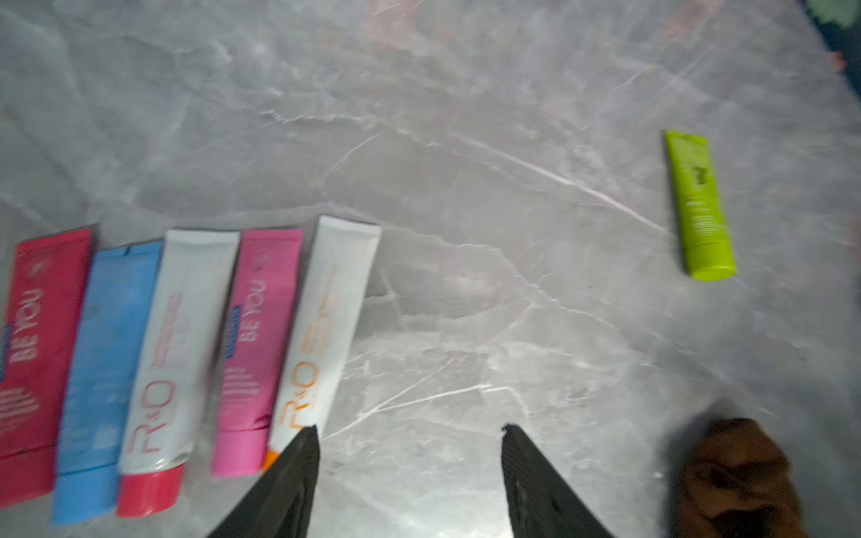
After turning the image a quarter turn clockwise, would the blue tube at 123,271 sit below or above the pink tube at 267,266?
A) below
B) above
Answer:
B)
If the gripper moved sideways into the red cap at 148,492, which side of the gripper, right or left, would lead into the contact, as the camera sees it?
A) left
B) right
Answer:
A)
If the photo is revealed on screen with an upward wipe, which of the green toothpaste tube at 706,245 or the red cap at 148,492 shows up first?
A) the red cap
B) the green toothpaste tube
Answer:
A)
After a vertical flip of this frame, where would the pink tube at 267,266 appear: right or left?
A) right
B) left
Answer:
B)
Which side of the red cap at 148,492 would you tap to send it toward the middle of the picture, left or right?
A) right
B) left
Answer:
B)
